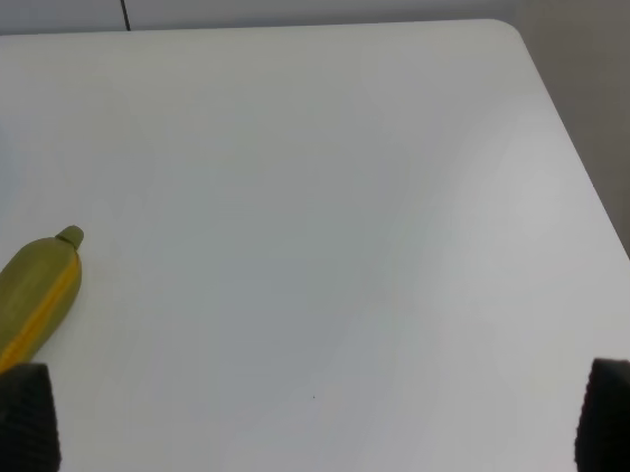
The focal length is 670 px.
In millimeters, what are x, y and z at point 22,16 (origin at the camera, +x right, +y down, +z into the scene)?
(-286, -215, 665)

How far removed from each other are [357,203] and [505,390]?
18.7cm

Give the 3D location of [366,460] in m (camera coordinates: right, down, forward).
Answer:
(0.030, 0.130, 0.392)

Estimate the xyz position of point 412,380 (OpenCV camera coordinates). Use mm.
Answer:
(62, 92, 429)

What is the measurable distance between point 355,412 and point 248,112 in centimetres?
30.9

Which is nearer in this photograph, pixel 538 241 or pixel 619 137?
pixel 538 241

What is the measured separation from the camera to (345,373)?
1.416 ft

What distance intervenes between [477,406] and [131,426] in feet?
0.689

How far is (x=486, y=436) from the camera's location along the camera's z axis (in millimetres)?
404

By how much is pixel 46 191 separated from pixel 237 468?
28.2 cm

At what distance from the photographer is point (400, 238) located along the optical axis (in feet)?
1.678

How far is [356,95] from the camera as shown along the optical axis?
63.5 cm

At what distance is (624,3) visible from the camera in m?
0.778

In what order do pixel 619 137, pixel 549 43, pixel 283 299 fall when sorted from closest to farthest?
pixel 283 299 < pixel 549 43 < pixel 619 137

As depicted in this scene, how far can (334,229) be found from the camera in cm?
51.6

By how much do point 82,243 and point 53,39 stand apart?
29.3cm

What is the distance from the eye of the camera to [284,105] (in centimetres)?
62.2

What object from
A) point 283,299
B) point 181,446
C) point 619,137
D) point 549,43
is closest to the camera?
point 181,446

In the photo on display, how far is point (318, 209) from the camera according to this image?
0.531 metres

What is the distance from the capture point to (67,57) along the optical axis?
2.187ft

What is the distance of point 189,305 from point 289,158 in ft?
0.560

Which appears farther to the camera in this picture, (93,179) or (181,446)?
(93,179)

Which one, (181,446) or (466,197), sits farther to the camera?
(466,197)
